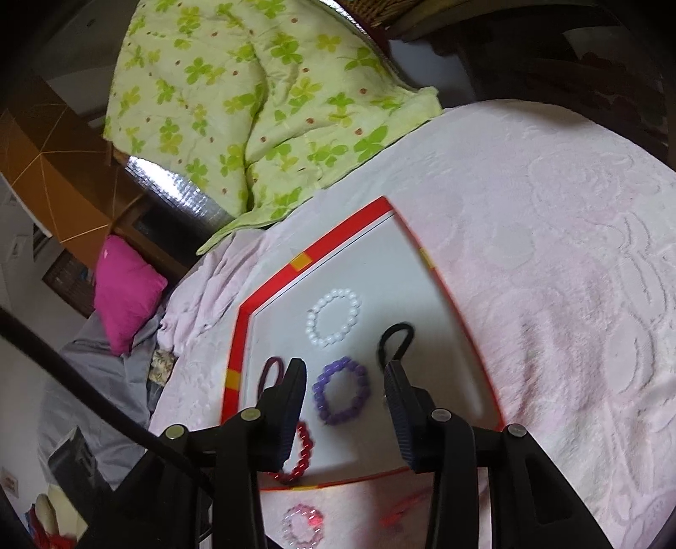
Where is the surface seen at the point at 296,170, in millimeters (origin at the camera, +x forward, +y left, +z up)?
(639, 126, 345)

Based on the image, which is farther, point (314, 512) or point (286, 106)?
point (286, 106)

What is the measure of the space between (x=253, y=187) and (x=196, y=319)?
47.3 centimetres

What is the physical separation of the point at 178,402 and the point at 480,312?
583 mm

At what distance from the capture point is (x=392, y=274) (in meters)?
0.247

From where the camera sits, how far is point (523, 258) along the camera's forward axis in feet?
0.563

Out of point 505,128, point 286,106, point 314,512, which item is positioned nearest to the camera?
point 314,512

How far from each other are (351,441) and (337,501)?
0.172 ft

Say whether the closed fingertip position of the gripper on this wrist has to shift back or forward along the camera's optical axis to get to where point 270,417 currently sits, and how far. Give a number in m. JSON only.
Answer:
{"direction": "back", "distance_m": 0.046}

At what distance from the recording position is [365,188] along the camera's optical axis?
411mm

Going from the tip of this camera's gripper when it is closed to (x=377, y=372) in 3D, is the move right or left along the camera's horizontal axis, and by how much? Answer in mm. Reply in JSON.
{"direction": "right", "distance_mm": 27}

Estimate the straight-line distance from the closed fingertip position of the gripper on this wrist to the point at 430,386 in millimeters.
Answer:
75

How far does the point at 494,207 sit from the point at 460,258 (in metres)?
0.072

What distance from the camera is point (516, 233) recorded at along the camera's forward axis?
186 millimetres

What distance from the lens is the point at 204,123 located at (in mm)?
606

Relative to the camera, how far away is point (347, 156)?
0.534m

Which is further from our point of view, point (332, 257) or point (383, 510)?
point (332, 257)

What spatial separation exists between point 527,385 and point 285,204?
2.063 feet

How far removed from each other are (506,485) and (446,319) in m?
0.148

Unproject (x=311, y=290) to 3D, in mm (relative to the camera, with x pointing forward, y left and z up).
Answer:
(317, 38, 9)

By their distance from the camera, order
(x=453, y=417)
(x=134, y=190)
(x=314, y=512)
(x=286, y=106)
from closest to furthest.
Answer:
(x=453, y=417) < (x=314, y=512) < (x=286, y=106) < (x=134, y=190)

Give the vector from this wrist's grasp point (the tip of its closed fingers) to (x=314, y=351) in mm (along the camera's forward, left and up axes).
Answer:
(125, 29, -18)

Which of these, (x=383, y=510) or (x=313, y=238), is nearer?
(x=383, y=510)

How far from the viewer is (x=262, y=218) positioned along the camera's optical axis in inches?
25.14

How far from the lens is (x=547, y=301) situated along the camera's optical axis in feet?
0.470

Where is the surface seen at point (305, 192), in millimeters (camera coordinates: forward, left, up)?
(572, 88, 248)

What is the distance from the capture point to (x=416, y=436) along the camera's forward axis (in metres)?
0.069
